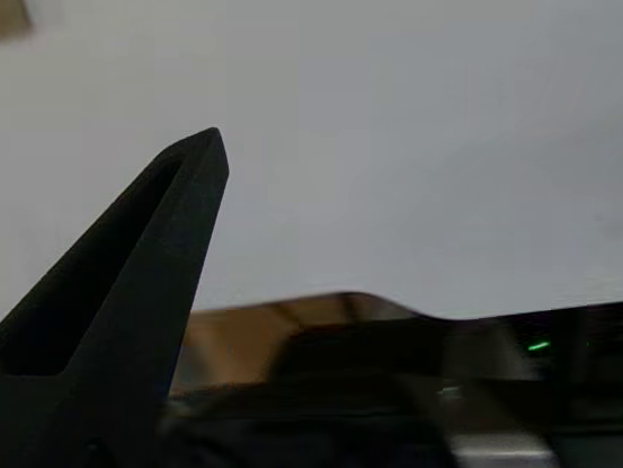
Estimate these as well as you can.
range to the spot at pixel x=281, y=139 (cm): 37
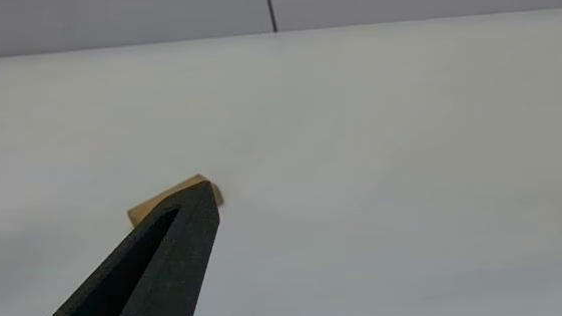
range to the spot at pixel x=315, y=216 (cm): 44
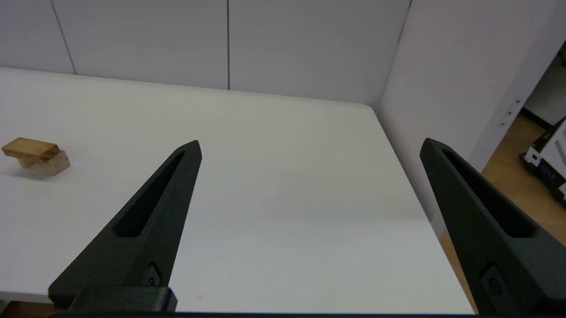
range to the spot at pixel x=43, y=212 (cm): 35
